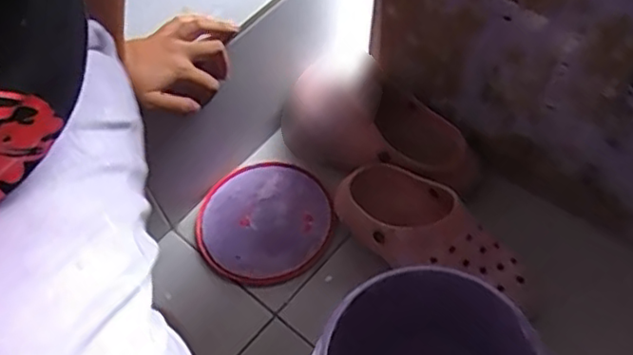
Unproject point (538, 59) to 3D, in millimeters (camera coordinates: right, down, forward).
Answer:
(233, -124, 657)

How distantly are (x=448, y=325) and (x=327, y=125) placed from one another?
13.64 inches

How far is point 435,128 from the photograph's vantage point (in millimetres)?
773

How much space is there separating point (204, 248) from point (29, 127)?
0.53 metres

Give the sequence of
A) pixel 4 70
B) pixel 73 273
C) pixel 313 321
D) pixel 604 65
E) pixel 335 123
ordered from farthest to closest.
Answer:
pixel 335 123
pixel 313 321
pixel 604 65
pixel 73 273
pixel 4 70

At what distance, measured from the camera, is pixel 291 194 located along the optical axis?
0.82 metres

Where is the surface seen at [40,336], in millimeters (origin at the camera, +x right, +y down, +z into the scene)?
(-107, 62, 243)

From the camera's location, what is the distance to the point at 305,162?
2.733 feet

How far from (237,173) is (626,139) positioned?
1.545 ft

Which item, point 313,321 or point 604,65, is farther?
point 313,321

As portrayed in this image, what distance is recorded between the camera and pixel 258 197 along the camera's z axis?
0.82 m

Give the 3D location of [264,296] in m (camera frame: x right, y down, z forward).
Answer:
(-0.062, 0.143, 0.752)

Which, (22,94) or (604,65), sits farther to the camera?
(604,65)

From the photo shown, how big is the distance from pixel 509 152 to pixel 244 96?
0.37 metres

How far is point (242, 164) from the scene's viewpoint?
0.85 meters

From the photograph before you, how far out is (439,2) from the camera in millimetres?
682

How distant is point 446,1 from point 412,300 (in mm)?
326

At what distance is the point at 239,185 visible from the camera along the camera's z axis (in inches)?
32.72

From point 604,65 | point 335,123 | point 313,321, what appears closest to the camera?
point 604,65

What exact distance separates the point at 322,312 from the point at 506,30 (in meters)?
0.37

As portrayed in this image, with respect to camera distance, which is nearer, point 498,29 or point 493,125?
point 498,29

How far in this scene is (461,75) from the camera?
72.9cm

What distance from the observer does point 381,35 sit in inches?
30.40
